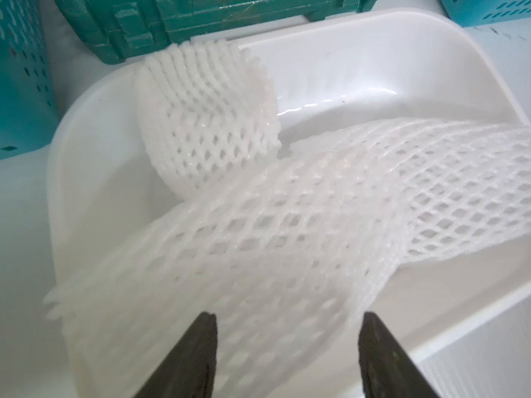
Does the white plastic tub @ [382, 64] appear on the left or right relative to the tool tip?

right

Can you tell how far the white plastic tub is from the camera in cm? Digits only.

19.9

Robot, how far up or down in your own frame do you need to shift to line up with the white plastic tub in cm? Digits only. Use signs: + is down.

-6.4

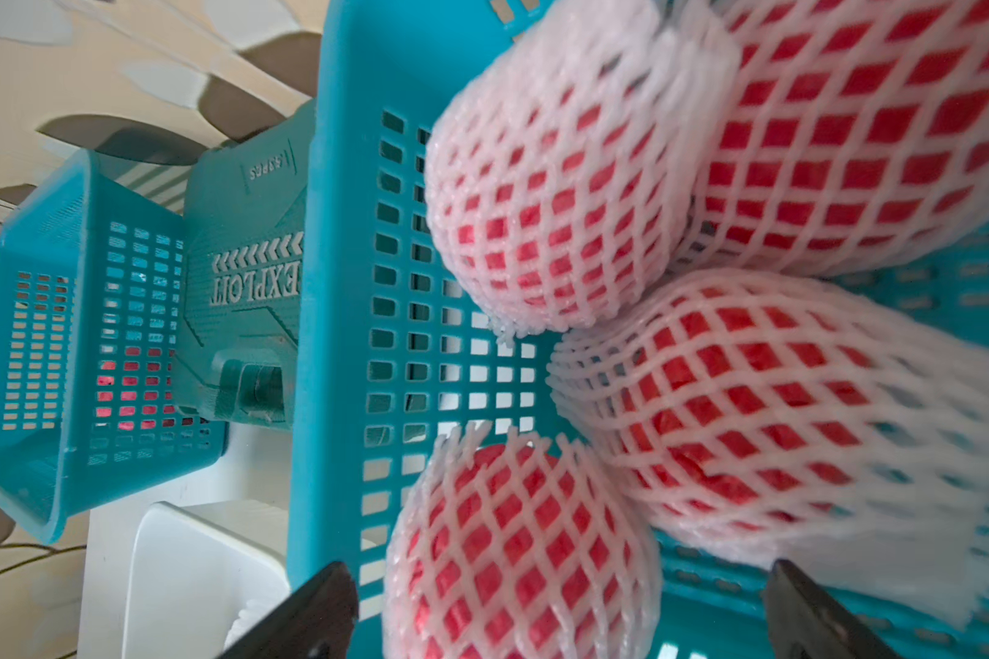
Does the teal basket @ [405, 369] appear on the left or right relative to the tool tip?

left

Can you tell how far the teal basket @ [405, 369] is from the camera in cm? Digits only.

14.8

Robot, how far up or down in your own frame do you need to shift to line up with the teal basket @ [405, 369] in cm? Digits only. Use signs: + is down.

-1.7

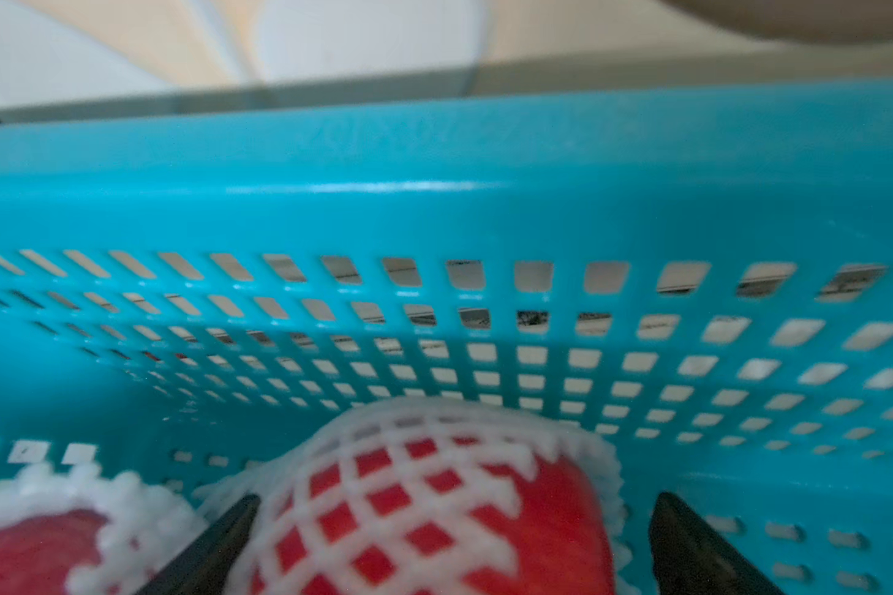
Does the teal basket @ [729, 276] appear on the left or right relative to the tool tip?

right

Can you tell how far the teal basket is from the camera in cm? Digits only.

6.0

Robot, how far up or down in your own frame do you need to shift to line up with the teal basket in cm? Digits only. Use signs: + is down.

-6.2

